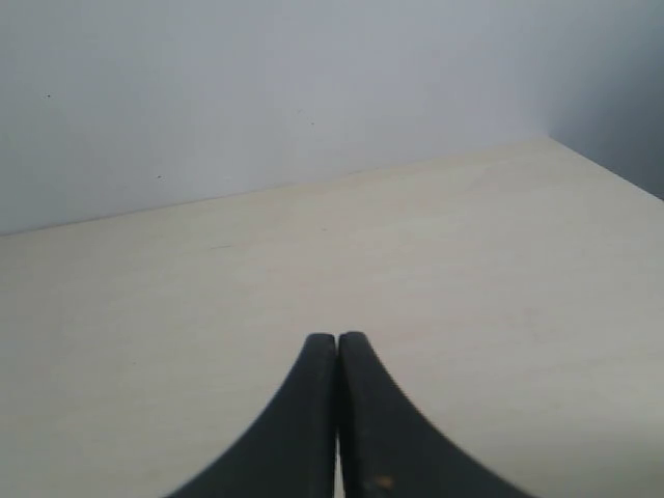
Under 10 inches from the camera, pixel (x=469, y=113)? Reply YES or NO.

NO

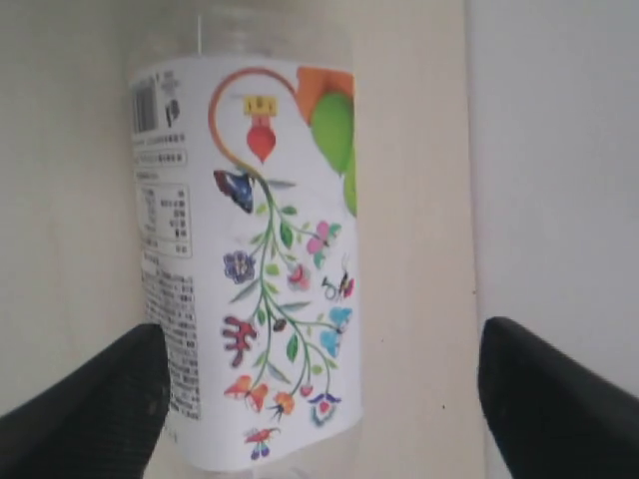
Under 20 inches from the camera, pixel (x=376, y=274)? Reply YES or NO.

YES

